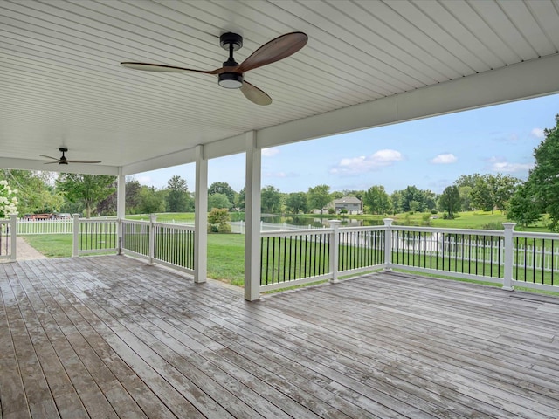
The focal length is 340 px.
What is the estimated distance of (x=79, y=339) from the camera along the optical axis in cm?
341

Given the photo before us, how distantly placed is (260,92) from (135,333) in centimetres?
278

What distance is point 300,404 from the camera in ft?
7.48

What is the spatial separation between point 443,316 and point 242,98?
3473 mm

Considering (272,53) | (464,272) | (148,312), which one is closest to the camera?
(272,53)

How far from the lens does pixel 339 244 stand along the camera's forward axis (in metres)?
6.30

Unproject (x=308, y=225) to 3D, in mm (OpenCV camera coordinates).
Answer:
(1335, 737, 15539)

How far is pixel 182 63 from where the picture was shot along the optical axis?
8.57 ft

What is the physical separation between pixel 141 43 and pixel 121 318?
3.14m

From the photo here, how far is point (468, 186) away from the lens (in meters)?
12.9

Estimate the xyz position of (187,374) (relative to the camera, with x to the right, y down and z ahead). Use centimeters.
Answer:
(-73, 131, 271)

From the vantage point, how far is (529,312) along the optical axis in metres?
4.28

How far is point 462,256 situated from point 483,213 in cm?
728

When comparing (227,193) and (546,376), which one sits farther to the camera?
(227,193)

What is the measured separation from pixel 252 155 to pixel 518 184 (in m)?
11.1

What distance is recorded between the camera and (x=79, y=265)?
7.51 metres

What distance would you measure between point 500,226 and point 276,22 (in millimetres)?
12643

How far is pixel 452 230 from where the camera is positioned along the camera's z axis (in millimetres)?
6180

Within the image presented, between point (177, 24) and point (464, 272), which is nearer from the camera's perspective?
point (177, 24)

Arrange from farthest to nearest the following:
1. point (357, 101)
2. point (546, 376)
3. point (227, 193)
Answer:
point (227, 193)
point (357, 101)
point (546, 376)

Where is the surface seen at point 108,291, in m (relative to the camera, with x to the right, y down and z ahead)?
(-2.65, 1.28, 5.28)

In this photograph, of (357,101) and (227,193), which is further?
(227,193)

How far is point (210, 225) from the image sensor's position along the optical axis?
16359mm
